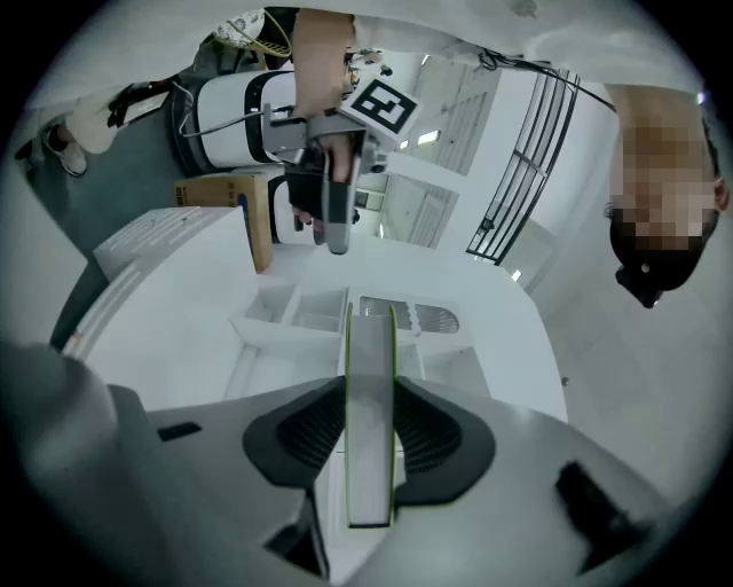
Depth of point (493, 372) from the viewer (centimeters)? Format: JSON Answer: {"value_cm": 97.7}
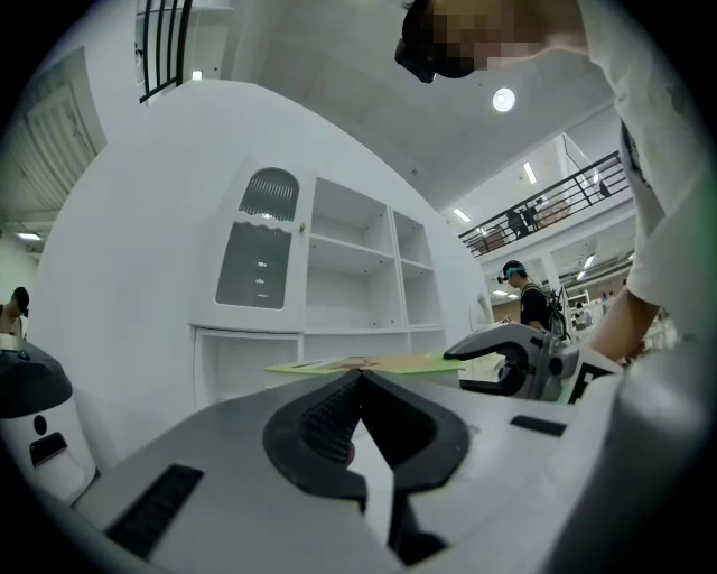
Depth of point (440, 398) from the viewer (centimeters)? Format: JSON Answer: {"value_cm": 6.2}
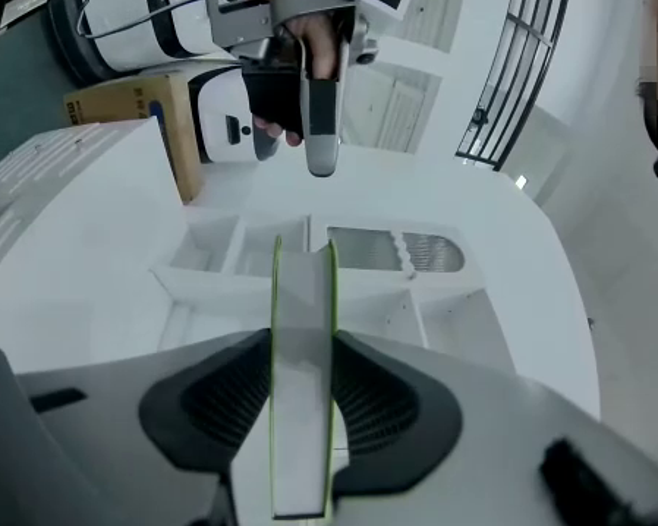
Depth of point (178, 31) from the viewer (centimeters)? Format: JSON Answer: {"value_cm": 44.4}
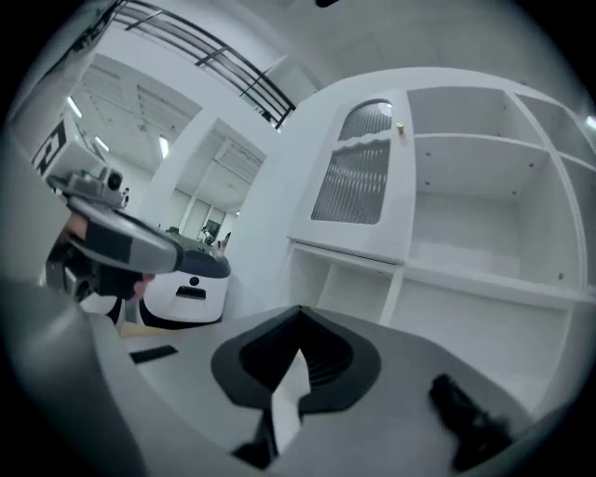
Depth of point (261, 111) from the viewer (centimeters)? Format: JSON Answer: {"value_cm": 167.6}
